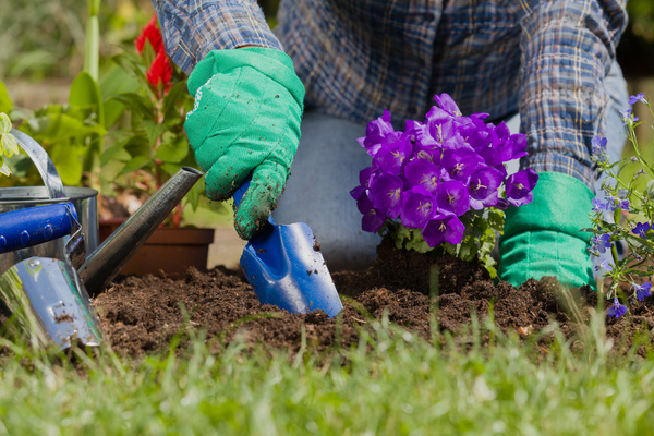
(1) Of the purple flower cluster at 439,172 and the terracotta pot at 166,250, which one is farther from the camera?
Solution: terracotta pot
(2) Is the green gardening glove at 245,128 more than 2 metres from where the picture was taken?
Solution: no
